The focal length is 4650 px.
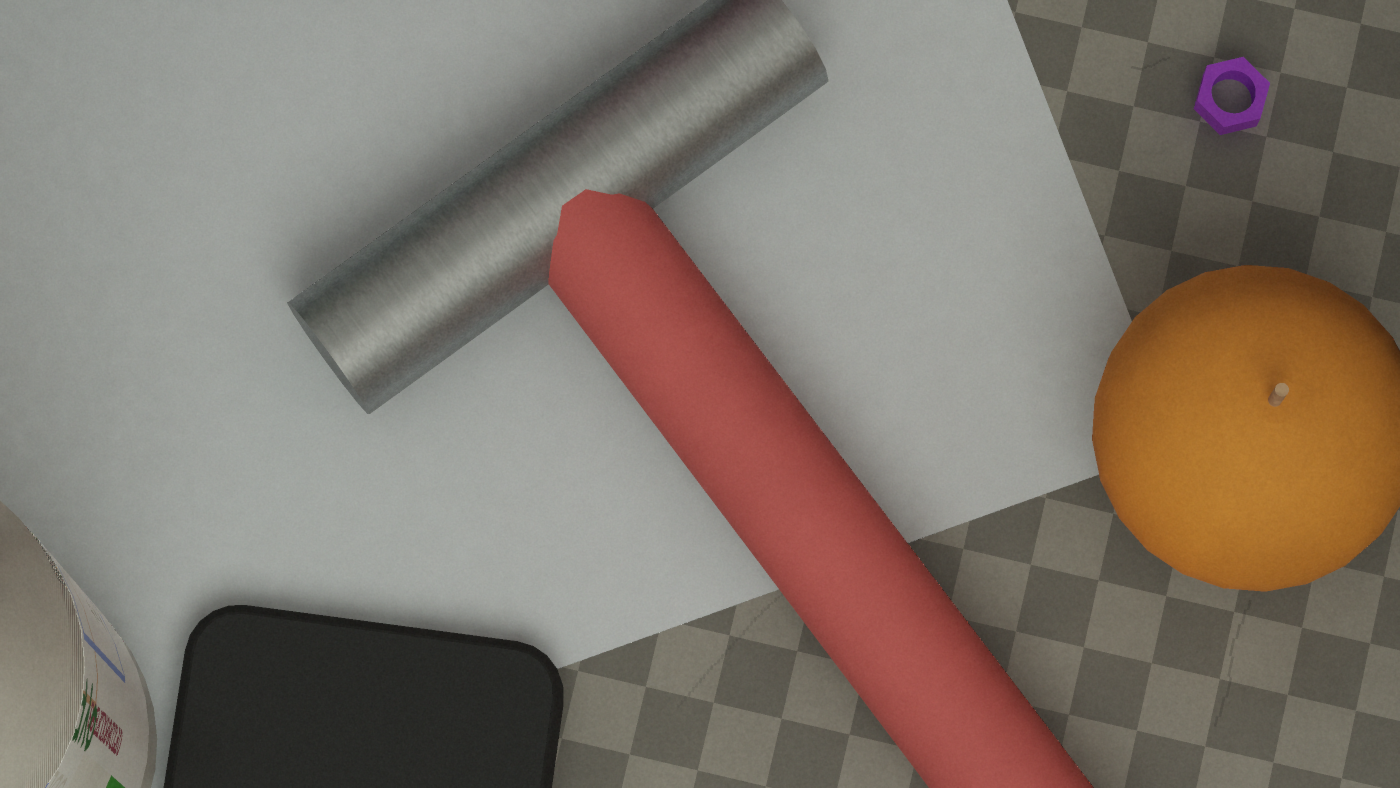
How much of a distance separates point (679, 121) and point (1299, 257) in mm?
126

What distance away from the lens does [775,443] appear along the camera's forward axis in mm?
877

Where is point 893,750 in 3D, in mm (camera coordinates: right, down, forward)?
(37, 68, 892)

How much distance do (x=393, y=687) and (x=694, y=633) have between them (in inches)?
2.33

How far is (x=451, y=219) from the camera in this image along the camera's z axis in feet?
2.903

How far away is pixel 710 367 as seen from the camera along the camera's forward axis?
0.880 metres

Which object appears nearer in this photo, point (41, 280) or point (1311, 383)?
point (1311, 383)

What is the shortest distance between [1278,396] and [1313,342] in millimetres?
19

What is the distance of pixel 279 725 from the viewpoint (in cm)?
88.4

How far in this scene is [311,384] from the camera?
0.905 metres

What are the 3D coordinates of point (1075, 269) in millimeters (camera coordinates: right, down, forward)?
(73, -24, 910)

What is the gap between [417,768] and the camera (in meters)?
0.882

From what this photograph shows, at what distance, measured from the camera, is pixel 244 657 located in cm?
88.6

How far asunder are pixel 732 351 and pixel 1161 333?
8.2 centimetres

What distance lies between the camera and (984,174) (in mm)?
913

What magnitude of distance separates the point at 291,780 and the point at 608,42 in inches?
6.24

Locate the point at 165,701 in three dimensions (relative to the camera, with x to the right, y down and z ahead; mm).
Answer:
(-103, 59, 893)

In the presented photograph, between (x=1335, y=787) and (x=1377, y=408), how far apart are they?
8.2 cm

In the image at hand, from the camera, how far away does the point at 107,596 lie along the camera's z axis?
35.30 inches
